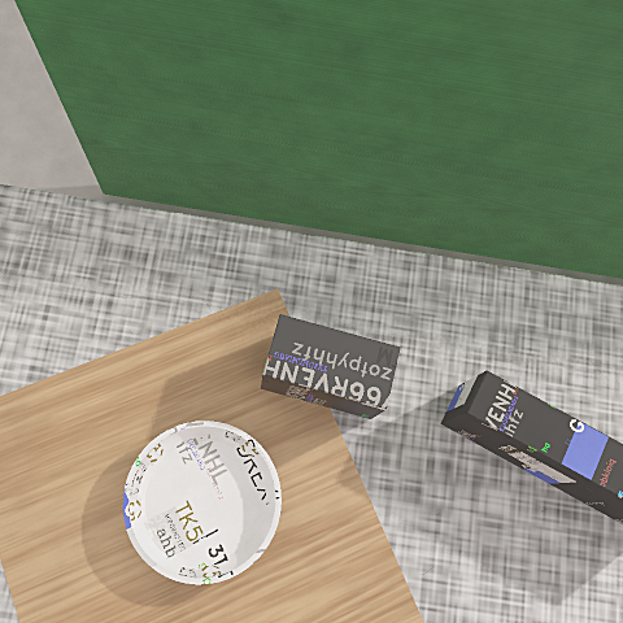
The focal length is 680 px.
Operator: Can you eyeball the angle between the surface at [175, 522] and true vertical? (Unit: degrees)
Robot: 90 degrees
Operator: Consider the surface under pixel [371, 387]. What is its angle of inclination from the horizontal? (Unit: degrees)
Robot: 0 degrees
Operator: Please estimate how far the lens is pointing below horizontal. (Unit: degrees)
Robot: 73 degrees
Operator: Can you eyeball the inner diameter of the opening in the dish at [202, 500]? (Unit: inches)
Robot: 4 inches
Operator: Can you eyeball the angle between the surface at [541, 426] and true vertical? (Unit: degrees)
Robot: 90 degrees
